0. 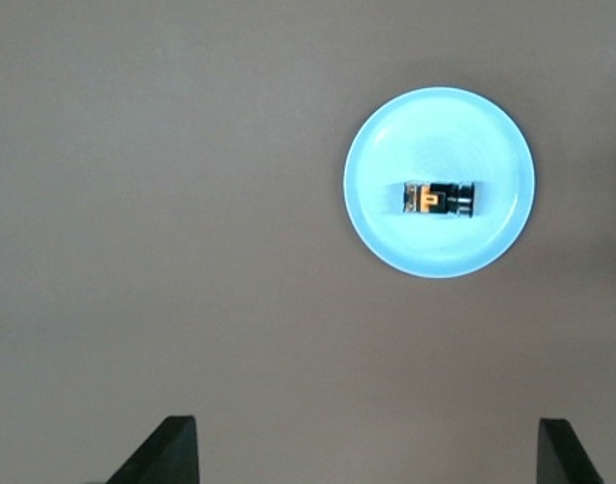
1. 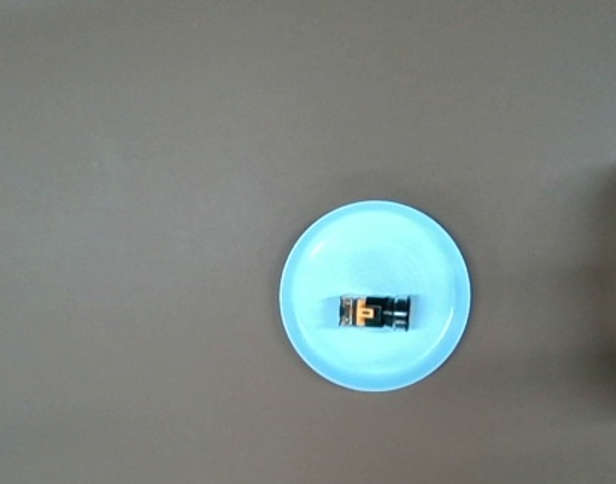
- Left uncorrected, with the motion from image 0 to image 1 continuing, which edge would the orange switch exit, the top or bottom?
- Bottom
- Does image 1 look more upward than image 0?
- Yes
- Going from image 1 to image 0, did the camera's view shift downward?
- Yes
